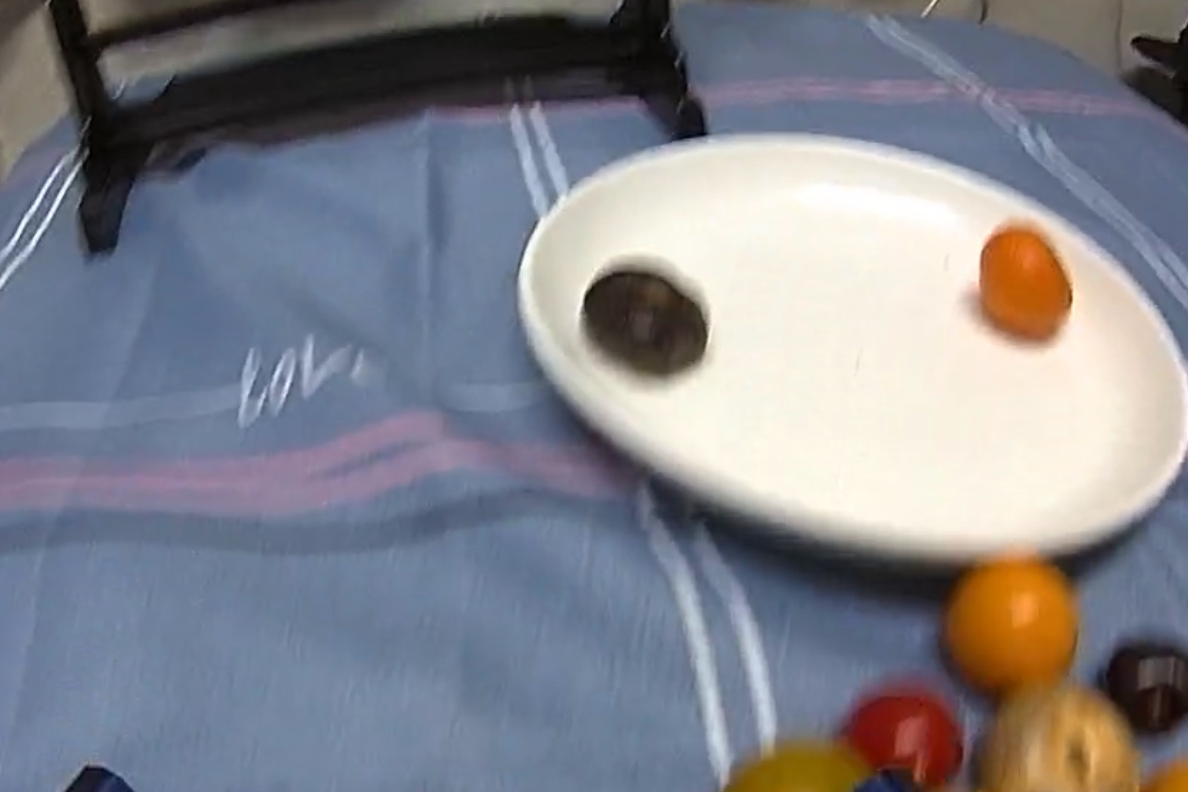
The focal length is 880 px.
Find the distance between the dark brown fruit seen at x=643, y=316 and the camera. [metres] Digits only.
0.289

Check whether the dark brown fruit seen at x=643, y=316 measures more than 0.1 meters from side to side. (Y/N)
N

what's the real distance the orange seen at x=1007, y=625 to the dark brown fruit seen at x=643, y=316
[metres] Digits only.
0.157

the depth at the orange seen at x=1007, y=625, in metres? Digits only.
0.192

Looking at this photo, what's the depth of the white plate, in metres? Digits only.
0.286

